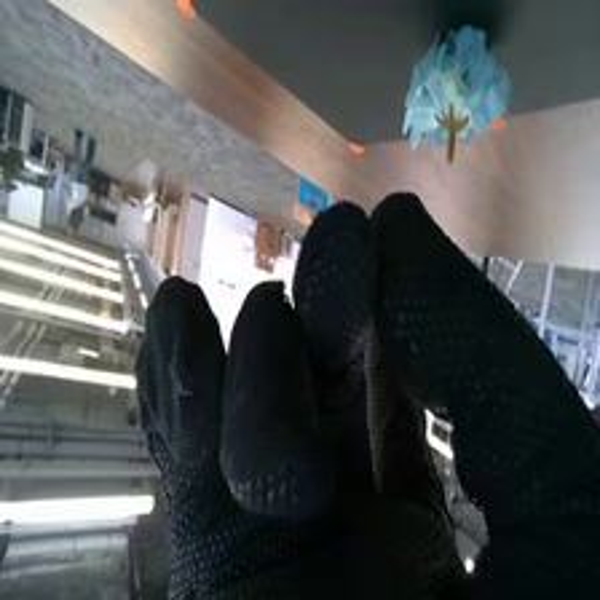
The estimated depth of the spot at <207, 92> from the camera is 0.312 meters.
